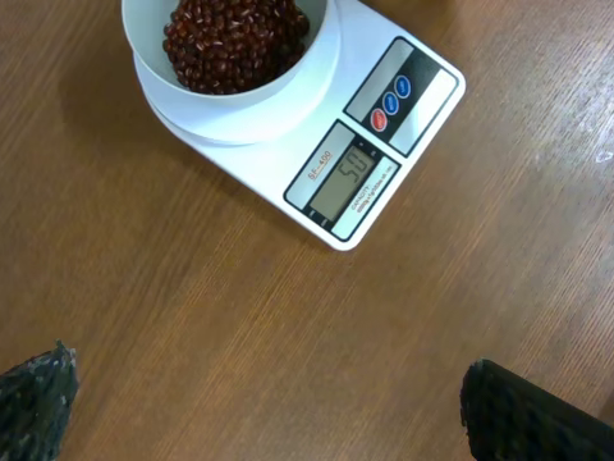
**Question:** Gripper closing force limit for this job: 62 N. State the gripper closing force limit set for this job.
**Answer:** The gripper closing force limit is 62 N.

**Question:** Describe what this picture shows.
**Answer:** A white digital kitchen scale holding a white bowl of dark reddish-brown beans sits on a brown wood-grain surface, with dark gripper fingers at the lower edges.

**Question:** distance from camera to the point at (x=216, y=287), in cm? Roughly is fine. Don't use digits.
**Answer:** thirty centimetres

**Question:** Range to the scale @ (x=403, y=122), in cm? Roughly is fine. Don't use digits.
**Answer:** thirty centimetres

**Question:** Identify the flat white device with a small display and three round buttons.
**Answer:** It is a digital kitchen scale.

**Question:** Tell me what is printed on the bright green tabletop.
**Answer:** The tabletop is brown, not green.

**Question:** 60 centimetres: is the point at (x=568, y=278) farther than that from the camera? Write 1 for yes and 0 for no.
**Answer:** 0

